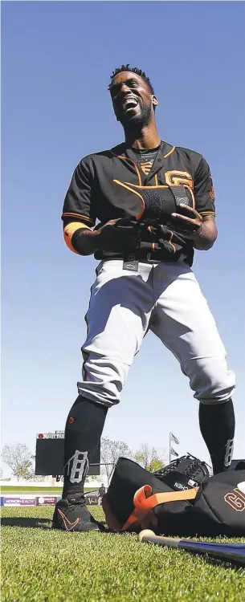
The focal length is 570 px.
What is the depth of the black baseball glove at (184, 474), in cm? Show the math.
Edge pixels: (166, 485), (204, 461)
True span ~ 23.9 cm
Span in the image = sqrt((204 - 166)**2 + (485 - 461)**2) = 45 px
Depth = focal length * true span / span in the image = 570 * 23.9 / 45 = 302.7 cm
